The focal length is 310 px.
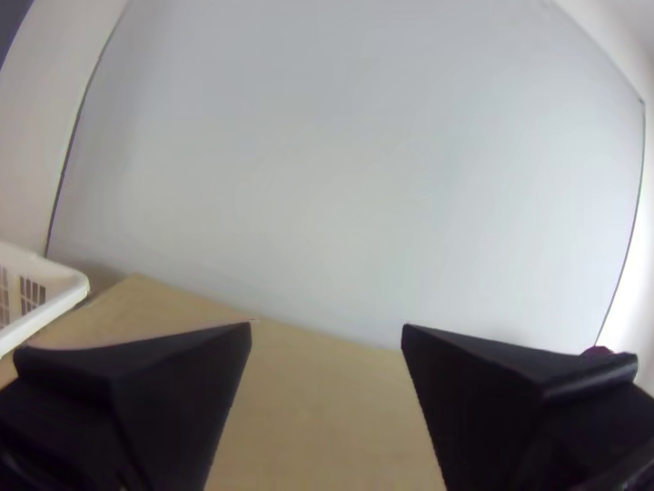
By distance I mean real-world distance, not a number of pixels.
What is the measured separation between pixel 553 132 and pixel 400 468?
0.93m

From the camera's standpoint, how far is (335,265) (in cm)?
68.4

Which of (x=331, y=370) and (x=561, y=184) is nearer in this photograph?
(x=331, y=370)

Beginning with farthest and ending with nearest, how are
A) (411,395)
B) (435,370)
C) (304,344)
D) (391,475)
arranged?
(304,344) → (411,395) → (391,475) → (435,370)

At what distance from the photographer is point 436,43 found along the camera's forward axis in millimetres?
622

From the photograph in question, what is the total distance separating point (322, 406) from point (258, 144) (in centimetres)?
51.1

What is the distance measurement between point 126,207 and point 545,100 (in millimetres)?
1150

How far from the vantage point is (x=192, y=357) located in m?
0.07

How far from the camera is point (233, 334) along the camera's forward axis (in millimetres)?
94

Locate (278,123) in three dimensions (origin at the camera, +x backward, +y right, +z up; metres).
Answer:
(-0.619, -0.102, 0.257)

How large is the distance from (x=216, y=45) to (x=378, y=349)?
739 mm

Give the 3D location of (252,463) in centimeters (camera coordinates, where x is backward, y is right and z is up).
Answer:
(-22.3, -6.5, -19.2)

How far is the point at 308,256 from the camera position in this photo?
0.67 m

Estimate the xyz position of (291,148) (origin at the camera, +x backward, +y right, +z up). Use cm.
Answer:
(-63.1, -7.5, 20.2)

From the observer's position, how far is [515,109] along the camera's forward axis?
0.67m

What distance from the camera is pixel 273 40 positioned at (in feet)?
1.91

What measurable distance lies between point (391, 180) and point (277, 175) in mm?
245

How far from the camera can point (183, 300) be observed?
0.49 metres

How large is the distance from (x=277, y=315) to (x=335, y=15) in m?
0.71

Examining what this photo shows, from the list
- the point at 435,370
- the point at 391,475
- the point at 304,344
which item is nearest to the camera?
the point at 435,370

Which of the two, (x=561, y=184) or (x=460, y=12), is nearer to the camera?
(x=460, y=12)

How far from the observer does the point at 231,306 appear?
0.54 metres

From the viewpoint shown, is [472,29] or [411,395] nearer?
[411,395]
